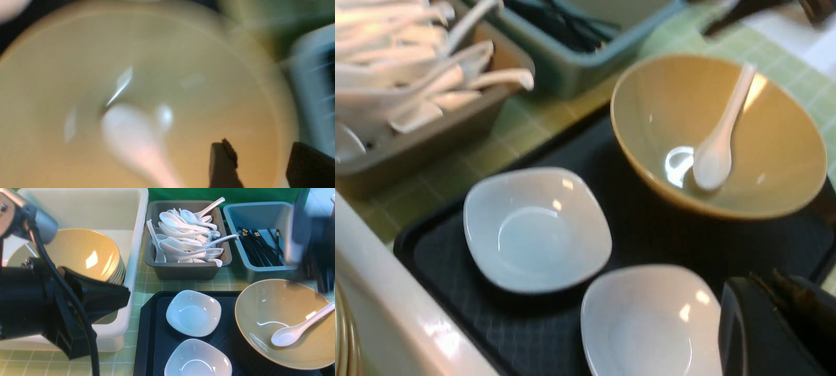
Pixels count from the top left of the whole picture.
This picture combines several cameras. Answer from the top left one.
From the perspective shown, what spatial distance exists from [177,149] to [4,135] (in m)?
0.153

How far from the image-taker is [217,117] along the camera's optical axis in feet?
0.775

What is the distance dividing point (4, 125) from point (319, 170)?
0.687ft

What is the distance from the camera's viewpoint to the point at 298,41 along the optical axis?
264 millimetres

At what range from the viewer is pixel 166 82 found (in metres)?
0.241

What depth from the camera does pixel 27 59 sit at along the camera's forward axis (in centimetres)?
18.6

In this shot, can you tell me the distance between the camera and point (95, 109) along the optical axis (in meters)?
0.246

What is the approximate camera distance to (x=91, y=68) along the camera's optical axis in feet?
0.719

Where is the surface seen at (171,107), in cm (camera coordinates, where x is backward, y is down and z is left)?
(-25.0, 0.9, 0.1)

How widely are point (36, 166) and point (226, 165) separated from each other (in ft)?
0.594

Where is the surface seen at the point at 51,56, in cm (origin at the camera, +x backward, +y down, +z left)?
(-19.6, -3.5, 9.9)

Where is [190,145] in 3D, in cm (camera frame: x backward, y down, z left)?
(-24.5, 4.9, -1.9)

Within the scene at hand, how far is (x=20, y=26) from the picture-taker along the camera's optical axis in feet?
0.745

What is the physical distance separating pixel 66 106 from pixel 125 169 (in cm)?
9.0

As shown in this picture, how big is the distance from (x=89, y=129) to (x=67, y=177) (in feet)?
0.166

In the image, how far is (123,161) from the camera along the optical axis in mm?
254

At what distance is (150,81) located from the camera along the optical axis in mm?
242

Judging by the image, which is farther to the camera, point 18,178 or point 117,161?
point 117,161
